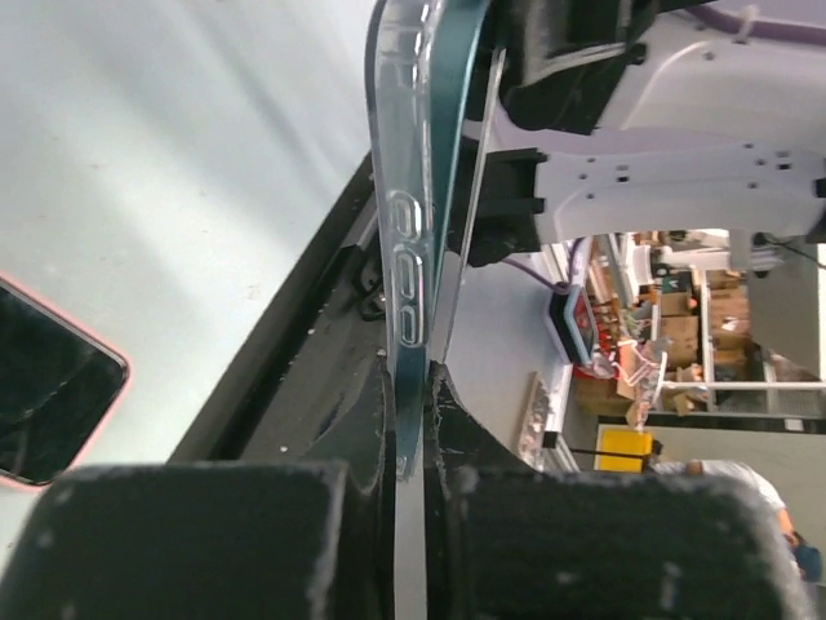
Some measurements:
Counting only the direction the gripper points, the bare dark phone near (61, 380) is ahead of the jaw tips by 4.6 cm.
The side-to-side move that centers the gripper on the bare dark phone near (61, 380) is 16.8 cm to the left.
